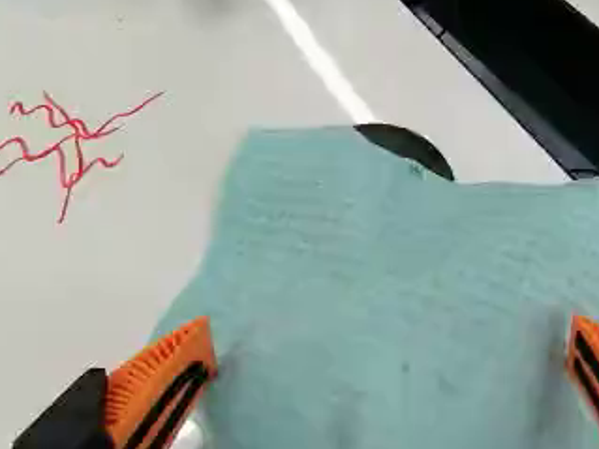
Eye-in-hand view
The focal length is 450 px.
Query: Does the camera see the surface at x=532, y=79 at a greater distance than the surface at x=154, y=192? True or false?
Result: True
Query: Depth check: is the surface at x=453, y=356 in front of the surface at x=196, y=361 from the camera's point of view? True or false?
Result: True
Query: Measure the straight-line distance from the surface at x=453, y=356 to the surface at x=248, y=138. (Unit: inches) No need to be exact. Leave out the unit.
Result: 6
Query: Can you measure the surface at x=92, y=62 to the surface at x=154, y=192 in inches? No need to be exact. Leave out the unit.
Result: 4
Query: Please report the distance between the lens and the surface at x=248, y=138. (Unit: inches) No need to be exact. Leave out the unit.
Result: 10
Query: Please report the distance between the lens and the surface at x=92, y=62. (Unit: inches) No need to be exact. Leave out the unit.
Result: 12
Query: Say the depth of the surface at x=0, y=10. (Unit: inches) No need to be exact. Leave out the unit.
Result: 14
